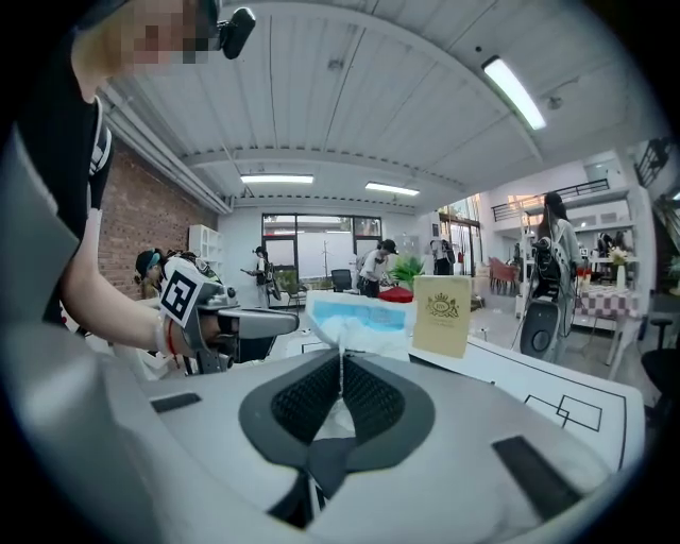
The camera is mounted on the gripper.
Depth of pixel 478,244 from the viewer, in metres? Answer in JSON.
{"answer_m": 4.27}

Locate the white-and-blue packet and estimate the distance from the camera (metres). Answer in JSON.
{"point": [355, 318], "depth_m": 0.11}

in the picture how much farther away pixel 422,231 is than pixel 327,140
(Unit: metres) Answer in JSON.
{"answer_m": 2.62}

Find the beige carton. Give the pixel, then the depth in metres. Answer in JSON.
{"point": [442, 316], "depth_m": 0.39}

